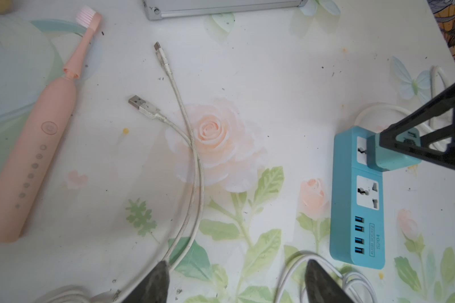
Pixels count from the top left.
Is the claim 'the long blue power strip is not on the right side of the photo' correct?
=> No.
Should the gripper head left in the camera's view if it wants to get sideways closer to the long blue power strip?
=> No.
